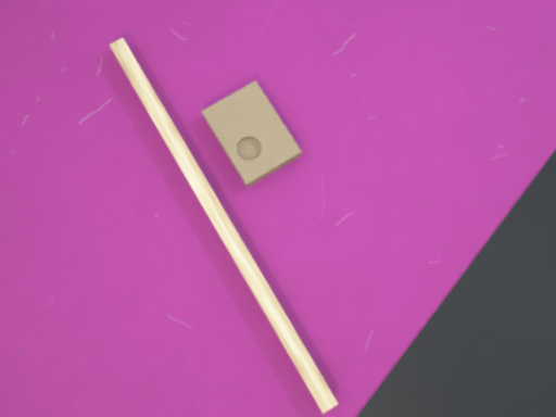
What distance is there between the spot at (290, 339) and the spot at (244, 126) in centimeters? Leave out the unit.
14
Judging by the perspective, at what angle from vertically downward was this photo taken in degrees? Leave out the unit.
11
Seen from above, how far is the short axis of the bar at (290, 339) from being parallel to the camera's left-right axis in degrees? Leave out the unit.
30
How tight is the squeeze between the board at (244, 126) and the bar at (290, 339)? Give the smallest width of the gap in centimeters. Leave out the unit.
2
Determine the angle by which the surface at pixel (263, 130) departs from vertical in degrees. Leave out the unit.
90
